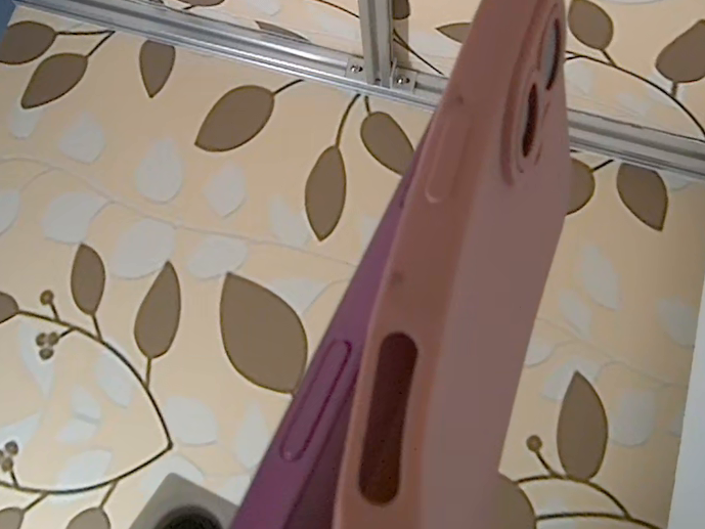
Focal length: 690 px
How much is the distance from the surface at column 21, row 106 to the surface at column 408, row 454?
Answer:
0.971 m
Estimate how far from the lens the surface at column 317, row 250 is.
Answer:
0.844 m
Relative to the camera, is the surface at column 408, row 454 nearer than the surface at column 83, row 338? Answer yes or no.
Answer:
Yes
